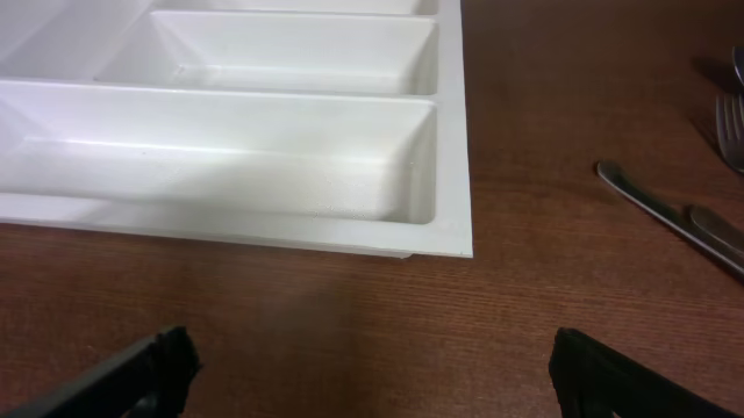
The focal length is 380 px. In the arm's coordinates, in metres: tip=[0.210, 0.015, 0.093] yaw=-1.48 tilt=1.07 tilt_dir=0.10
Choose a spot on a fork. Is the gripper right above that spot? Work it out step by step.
Fork: at (729, 105)
Going straight down, the gripper lands at: (373, 412)
Offset right in the image ~ 0.286 m
Offset up in the image ~ 0.220 m
Image right, in the arm's axes = (cos(yaw), sin(yaw)) = (cos(-1.48), sin(-1.48)) = (0.091, -0.996)
Image up, in the arm's axes = (-sin(yaw), cos(yaw)) = (0.996, 0.091)
Move = offset right * image right + offset up * image up = 0.286 * (0.091, -0.996) + 0.220 * (0.996, 0.091) = (0.245, -0.265) m
Target = tip + move = (0.210, 0.015) + (0.245, -0.265) = (0.455, -0.250) m
Length of the move = sqrt(0.245**2 + (-0.265)**2) = 0.361 m
Lined up (within 0.02 m)? 0.361 >= 0.02, so no
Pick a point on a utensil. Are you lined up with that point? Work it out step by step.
Utensil: at (610, 173)
Going straight down, the gripper lands at: (373, 412)
Offset right in the image ~ 0.166 m
Offset up in the image ~ 0.149 m
Image right, in the arm's axes = (cos(yaw), sin(yaw)) = (cos(-1.48), sin(-1.48)) = (0.091, -0.996)
Image up, in the arm's axes = (-sin(yaw), cos(yaw)) = (0.996, 0.091)
Move = offset right * image right + offset up * image up = 0.166 * (0.091, -0.996) + 0.149 * (0.996, 0.091) = (0.164, -0.152) m
Target = tip + move = (0.210, 0.015) + (0.164, -0.152) = (0.374, -0.137) m
Length of the move = sqrt(0.164**2 + (-0.152)**2) = 0.224 m
Lined up (within 0.02 m)? 0.224 >= 0.02, so no
